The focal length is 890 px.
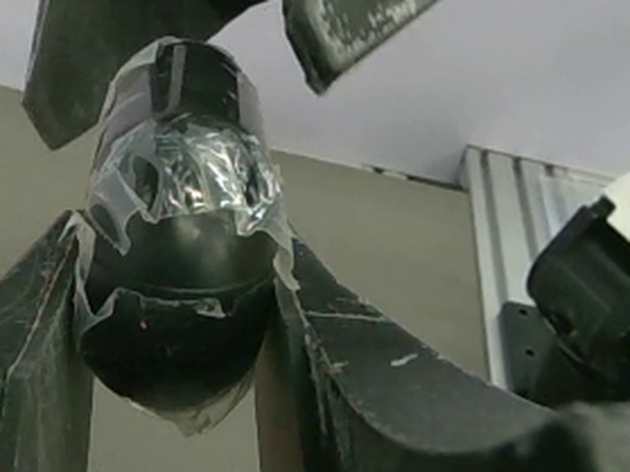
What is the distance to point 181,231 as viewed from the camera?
0.098 m

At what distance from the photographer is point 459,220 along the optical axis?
29.84 inches

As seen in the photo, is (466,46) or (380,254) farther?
(466,46)

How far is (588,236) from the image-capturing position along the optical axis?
521 mm

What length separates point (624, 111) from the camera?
32.29 inches

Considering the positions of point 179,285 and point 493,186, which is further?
point 493,186

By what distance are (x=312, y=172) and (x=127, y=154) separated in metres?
0.662

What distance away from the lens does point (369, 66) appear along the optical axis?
0.804 metres

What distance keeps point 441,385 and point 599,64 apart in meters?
0.766

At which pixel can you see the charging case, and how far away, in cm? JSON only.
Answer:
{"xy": [179, 197], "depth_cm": 9.9}

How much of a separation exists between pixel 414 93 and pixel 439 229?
14.5 cm

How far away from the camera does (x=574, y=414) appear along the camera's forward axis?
0.118ft

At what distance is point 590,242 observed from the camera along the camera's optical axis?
52.0 centimetres

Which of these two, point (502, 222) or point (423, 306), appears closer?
point (423, 306)

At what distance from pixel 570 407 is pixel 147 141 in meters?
0.076

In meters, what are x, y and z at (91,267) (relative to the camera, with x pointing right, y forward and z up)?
(-0.026, 0.101, -0.004)

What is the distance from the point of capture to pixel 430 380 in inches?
3.21

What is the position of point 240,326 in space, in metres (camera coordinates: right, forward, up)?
(-0.008, 0.097, -0.010)
